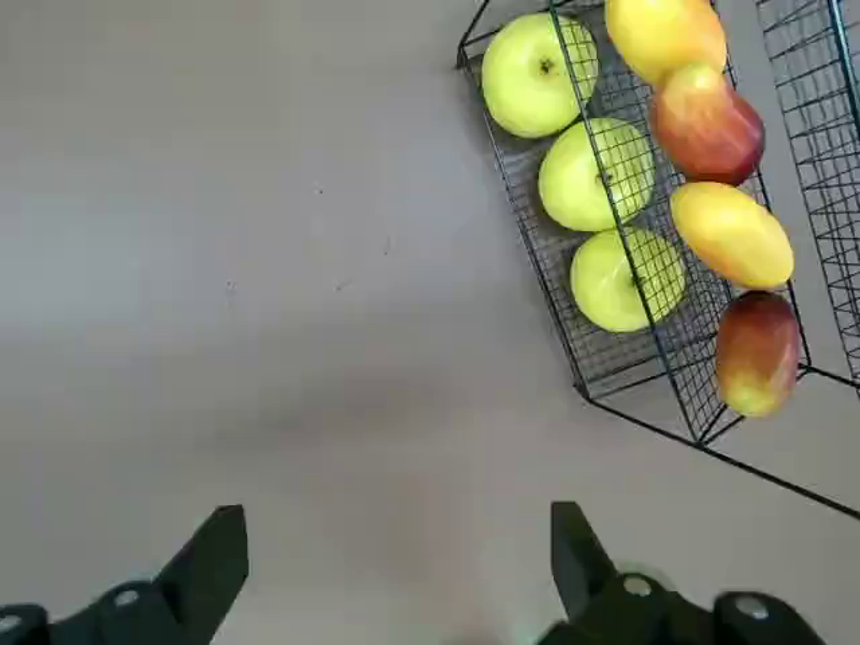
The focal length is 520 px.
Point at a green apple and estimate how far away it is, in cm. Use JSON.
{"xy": [574, 198], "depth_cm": 49.8}
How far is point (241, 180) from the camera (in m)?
0.59
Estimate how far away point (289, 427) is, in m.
0.64
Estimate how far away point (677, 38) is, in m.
0.36
